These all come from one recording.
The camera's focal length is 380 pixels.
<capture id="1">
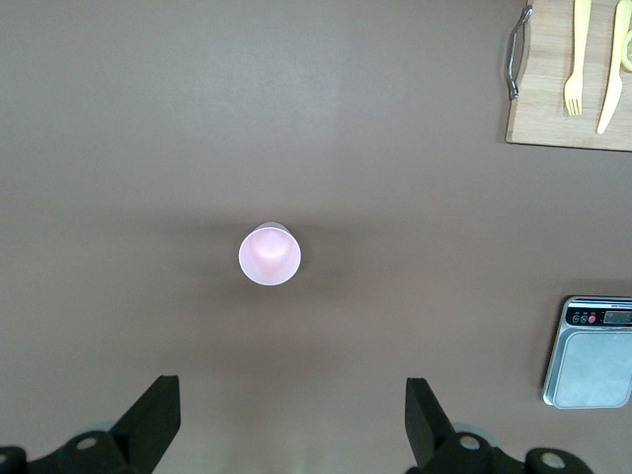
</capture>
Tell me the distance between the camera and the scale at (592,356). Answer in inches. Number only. 24.9
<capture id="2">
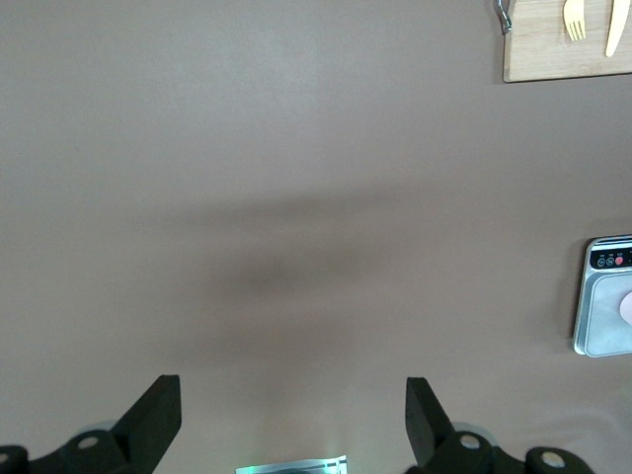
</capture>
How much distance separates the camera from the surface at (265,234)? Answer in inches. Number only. 21.5
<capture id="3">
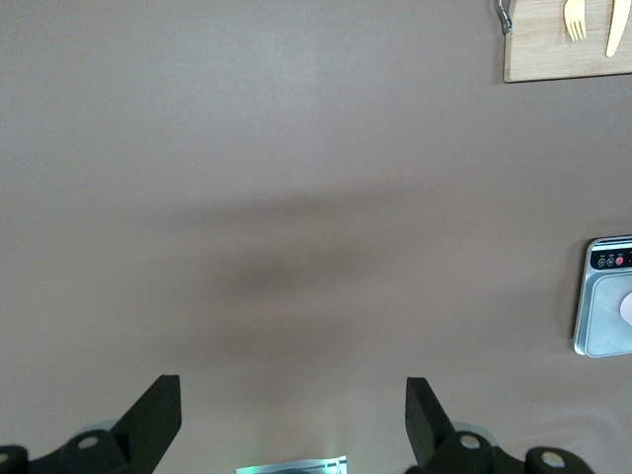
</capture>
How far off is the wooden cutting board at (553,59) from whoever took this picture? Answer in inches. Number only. 19.9
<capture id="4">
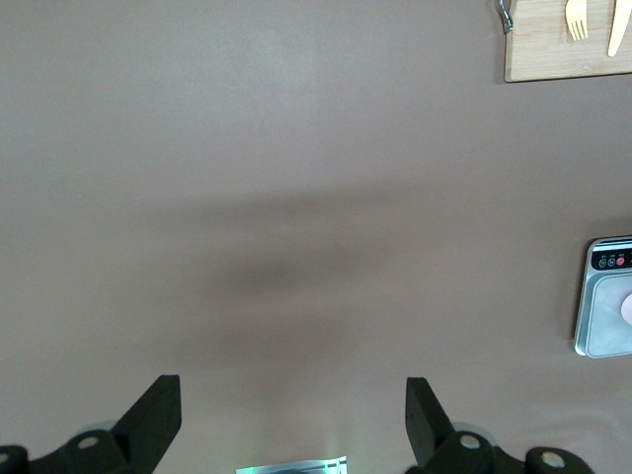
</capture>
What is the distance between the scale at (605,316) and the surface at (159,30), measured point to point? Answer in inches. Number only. 29.9
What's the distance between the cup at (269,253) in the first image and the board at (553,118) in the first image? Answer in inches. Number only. 17.9
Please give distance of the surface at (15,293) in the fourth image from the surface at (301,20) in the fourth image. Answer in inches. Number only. 21.2
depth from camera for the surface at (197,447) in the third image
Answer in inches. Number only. 25.3
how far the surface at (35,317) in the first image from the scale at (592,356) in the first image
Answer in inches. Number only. 34.5
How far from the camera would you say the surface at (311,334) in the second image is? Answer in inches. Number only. 23.5
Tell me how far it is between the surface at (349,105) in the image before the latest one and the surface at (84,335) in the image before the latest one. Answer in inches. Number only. 19.9
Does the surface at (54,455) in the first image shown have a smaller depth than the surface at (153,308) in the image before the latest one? Yes.
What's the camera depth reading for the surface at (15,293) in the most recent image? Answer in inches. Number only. 21.1
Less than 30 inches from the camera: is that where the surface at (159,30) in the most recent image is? Yes.
